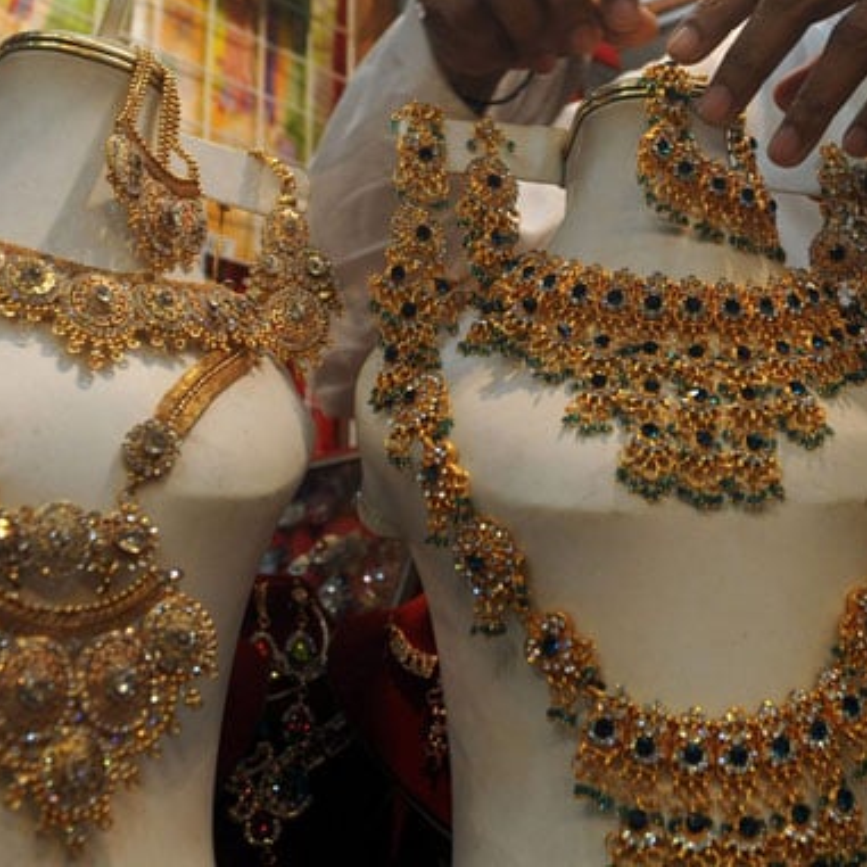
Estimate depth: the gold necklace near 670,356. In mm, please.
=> 862 millimeters
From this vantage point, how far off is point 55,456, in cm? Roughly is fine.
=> 80 centimeters
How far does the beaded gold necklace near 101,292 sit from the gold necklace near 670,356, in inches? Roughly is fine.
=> 9 inches
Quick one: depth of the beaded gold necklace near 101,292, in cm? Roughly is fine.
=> 84 centimeters
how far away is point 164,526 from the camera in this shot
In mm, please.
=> 814 millimeters
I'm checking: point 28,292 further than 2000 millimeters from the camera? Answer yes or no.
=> no
